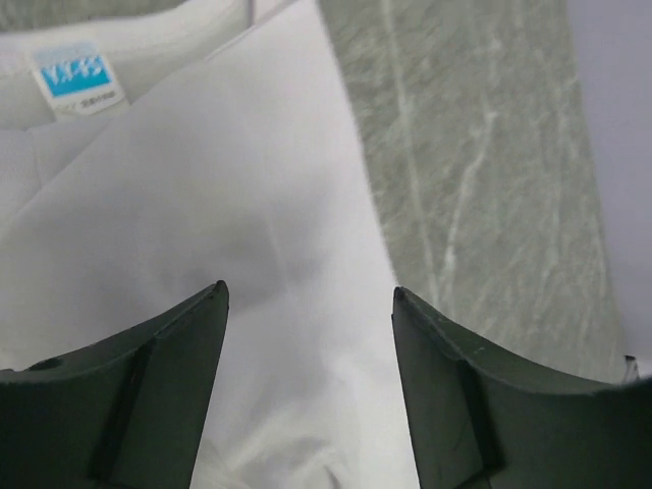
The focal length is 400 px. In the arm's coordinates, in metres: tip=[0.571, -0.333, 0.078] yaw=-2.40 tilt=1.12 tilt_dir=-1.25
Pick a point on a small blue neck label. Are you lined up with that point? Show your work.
Small blue neck label: pixel (77, 76)
Going straight down, the gripper lands at: (239, 290)
Offset right in the image: about -0.073 m
Offset up in the image: about 0.079 m
Image right, in the arm's axes = (cos(yaw), sin(yaw)) = (cos(-2.40), sin(-2.40)) = (-0.737, -0.675)
Image up, in the arm's axes = (-sin(yaw), cos(yaw)) = (0.675, -0.737)
Move = offset right * image right + offset up * image up = -0.073 * (-0.737, -0.675) + 0.079 * (0.675, -0.737) = (0.107, -0.009) m
Goal = tip + move = (0.571, -0.333) + (0.107, -0.009) = (0.678, -0.342) m
Distance to move = sqrt(0.107^2 + (-0.009)^2) = 0.107 m
Lined up (within 0.02 m)? 0.107 >= 0.02, so no
